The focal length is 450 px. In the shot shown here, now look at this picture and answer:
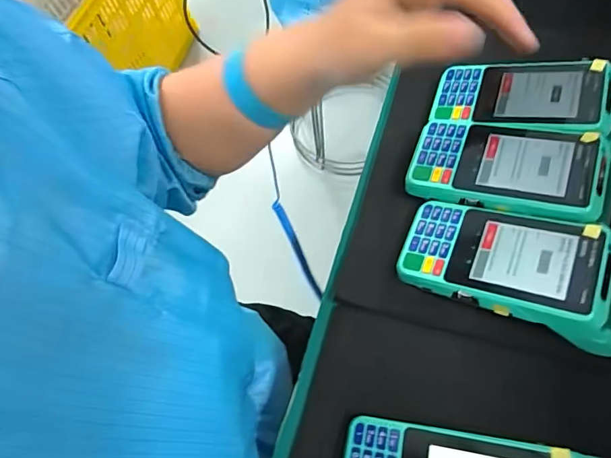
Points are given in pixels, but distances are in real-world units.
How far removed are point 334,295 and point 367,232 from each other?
0.205 feet

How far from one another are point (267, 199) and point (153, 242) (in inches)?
36.37

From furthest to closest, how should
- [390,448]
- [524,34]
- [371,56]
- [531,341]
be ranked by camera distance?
[531,341] > [390,448] > [371,56] > [524,34]

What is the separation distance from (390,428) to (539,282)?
0.146 metres

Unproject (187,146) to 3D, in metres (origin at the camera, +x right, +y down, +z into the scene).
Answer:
(-0.093, -0.066, 0.372)

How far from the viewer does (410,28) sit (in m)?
0.227

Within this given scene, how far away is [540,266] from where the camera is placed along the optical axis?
31.6cm

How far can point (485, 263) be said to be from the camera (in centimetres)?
33.5

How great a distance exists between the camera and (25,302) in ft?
0.570

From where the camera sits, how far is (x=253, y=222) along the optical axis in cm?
112.7

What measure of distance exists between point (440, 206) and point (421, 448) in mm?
187

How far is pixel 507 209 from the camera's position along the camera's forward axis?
347 mm

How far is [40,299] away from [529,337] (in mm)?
329

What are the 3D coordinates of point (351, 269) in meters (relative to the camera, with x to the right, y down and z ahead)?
(0.041, 0.034, 0.384)

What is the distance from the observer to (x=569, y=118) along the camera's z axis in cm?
36.1

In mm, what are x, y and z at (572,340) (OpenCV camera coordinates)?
(196, 82, 317)

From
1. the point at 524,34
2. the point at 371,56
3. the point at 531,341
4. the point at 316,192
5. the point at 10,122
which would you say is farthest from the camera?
the point at 316,192

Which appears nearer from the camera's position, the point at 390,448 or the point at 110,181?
the point at 110,181

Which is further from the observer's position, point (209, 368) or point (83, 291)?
point (209, 368)

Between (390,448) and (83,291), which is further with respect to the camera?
(390,448)

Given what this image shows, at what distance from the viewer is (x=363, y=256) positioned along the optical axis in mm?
387

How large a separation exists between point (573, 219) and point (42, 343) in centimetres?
33.4

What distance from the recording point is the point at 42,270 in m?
0.181
